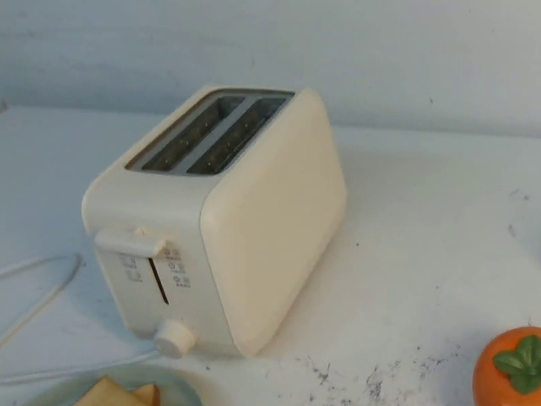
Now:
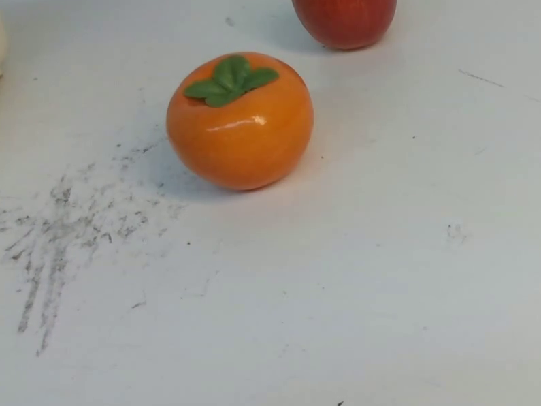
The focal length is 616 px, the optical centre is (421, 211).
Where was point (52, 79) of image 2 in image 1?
[369, 252]
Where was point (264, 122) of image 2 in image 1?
out of view
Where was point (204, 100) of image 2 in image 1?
[510, 378]
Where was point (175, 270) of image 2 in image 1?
out of view
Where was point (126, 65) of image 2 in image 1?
[426, 255]
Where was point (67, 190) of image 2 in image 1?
[378, 383]
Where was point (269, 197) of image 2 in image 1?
out of view
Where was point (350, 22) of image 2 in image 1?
out of view
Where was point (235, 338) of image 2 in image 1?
out of view
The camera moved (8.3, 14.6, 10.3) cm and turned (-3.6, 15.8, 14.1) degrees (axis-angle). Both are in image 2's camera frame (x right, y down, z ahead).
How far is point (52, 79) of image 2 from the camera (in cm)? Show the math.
In image 1: (369, 252)
Lens distortion: small
Corrected for the turn = (369, 252) rotated by (3.6, -15.8, -14.1) degrees = (199, 249)
Shift in y = 249 - 79 = 170 px
Pixels from centre = 249 - 211 = 38 px
Depth = (focal length * move down - pixels from centre * move ahead) / shift = (616 * 14.6 - 38 * 10.3) / 170 = (8993.6 - 391.4) / 170 = 8602.2 / 170 = 50.6 cm
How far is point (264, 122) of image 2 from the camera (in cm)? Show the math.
In image 1: out of view, so can't triangulate
Estimated depth ~ 33.3 cm
